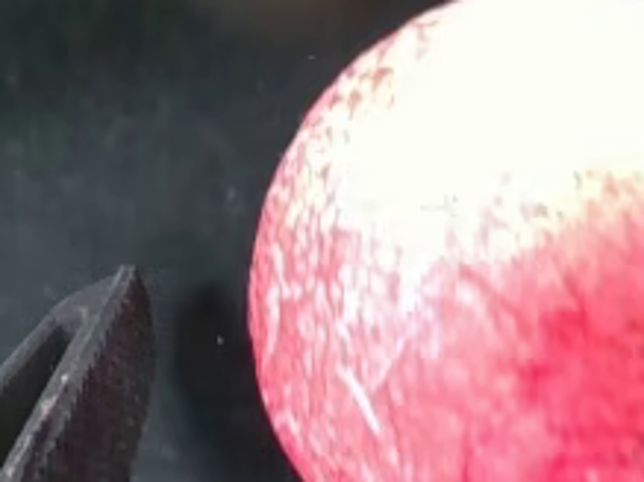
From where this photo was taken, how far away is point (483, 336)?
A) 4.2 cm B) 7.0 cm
B)
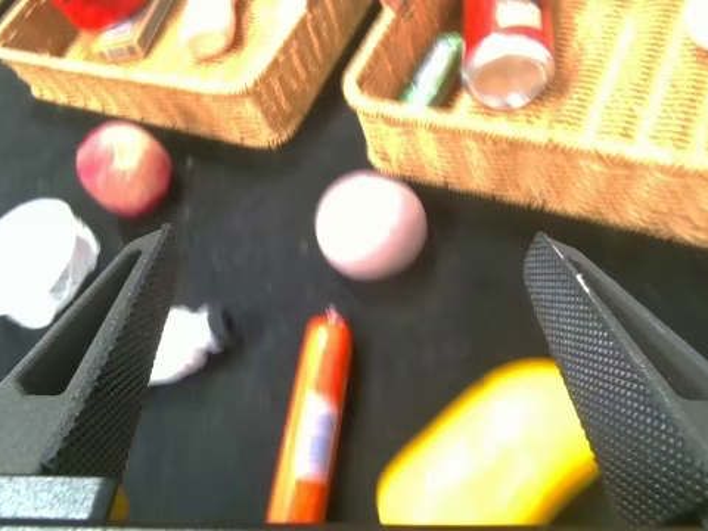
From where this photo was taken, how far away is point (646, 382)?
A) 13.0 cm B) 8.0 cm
B)
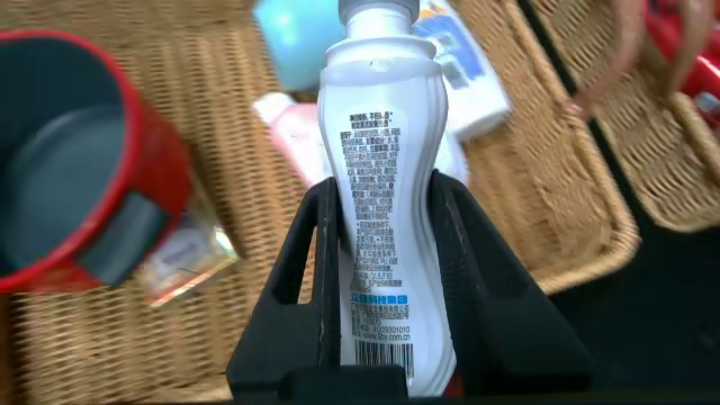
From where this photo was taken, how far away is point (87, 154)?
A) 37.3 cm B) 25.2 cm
B)
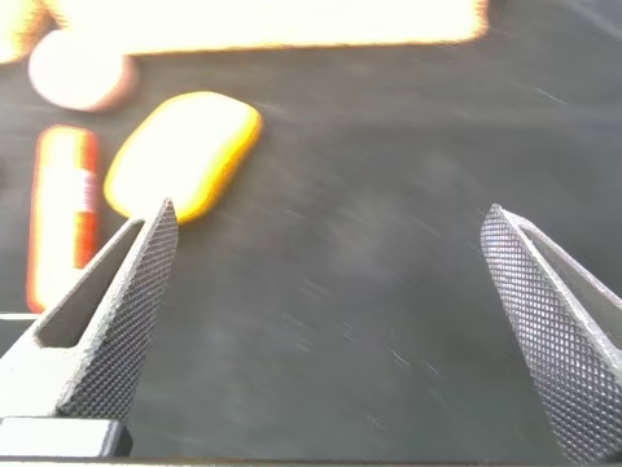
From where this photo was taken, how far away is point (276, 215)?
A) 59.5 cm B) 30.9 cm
B)
